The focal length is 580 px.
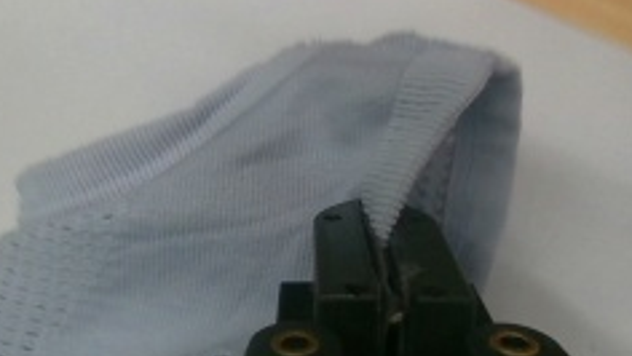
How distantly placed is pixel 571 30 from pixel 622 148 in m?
0.047

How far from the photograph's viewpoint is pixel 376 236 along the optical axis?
0.343 ft

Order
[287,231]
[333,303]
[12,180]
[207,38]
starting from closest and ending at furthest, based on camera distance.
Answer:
[333,303]
[287,231]
[12,180]
[207,38]

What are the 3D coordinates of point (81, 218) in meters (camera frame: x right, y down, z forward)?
(-0.067, 0.012, 0.165)

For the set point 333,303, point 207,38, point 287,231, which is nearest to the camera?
point 333,303

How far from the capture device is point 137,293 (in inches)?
5.92

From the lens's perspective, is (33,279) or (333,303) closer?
(333,303)

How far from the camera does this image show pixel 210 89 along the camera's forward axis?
0.193m

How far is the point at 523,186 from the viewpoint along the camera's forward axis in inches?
6.60

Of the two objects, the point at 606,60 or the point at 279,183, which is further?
the point at 606,60

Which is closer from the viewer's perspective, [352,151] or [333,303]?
[333,303]

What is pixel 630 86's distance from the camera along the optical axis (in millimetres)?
183

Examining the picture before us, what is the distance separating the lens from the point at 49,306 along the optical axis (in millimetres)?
152

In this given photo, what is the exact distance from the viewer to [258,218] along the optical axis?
152 mm

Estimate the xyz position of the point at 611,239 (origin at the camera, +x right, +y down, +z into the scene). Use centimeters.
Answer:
(8.1, 1.7, 15.8)

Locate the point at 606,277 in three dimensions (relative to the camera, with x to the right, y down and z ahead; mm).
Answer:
(77, 26, 153)

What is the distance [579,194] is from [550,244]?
1.9cm

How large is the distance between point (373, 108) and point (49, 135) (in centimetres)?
10.7

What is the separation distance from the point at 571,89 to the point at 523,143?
0.026 metres

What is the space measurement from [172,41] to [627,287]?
0.162m

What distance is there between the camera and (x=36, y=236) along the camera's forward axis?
0.540ft

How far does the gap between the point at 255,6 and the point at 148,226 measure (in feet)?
0.308

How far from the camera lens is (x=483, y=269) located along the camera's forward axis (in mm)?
147
